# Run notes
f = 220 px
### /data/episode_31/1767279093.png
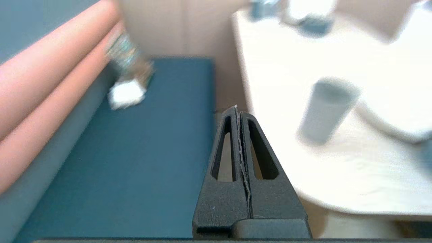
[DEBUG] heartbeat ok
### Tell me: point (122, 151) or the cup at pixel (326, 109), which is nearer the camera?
The cup at pixel (326, 109).

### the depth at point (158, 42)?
146.4 centimeters.

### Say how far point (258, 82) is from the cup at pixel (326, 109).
28.3 centimeters.

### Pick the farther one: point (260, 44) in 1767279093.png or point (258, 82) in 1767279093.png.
Point (260, 44) in 1767279093.png.

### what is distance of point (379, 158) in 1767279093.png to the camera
44.5 centimeters.

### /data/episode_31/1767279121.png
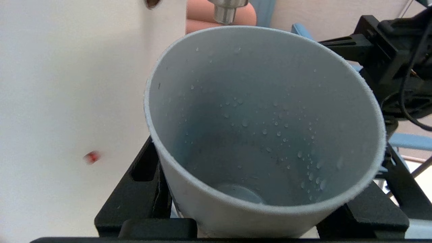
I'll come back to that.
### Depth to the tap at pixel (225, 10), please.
14.4 centimeters.

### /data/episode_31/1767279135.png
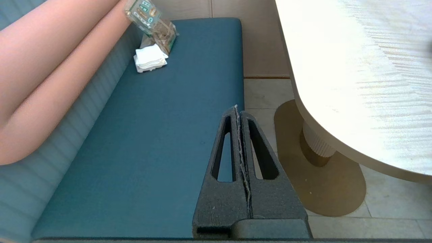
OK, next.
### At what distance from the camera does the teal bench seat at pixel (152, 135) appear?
76.4 centimeters.

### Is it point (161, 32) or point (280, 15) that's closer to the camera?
Point (280, 15).

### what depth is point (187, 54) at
109.6 centimeters.

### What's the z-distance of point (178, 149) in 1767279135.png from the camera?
71.5 centimeters.

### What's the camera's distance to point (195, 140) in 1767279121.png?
13.5 centimeters.

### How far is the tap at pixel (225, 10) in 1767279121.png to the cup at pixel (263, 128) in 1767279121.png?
8.1 centimeters.

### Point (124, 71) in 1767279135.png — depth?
103.6 centimeters.

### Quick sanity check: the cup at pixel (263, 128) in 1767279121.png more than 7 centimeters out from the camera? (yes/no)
Yes.

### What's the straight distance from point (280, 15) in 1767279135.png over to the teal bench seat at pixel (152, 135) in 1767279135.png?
54.7 centimeters.

